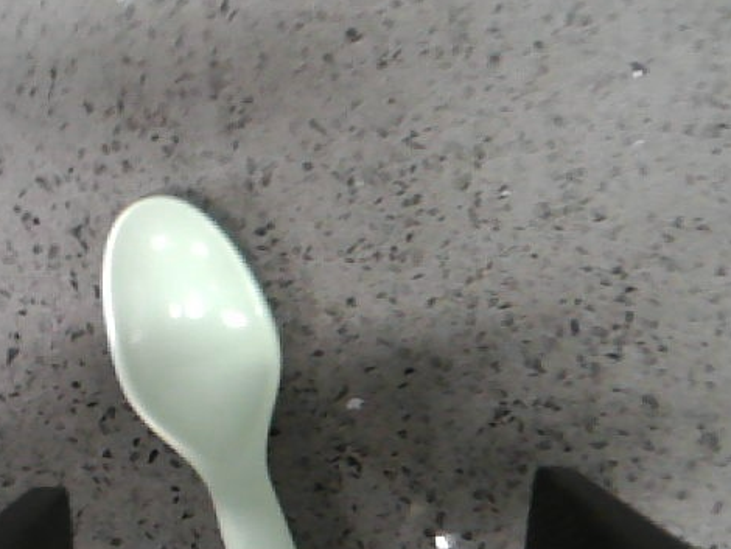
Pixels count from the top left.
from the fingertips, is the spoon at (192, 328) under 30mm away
No.
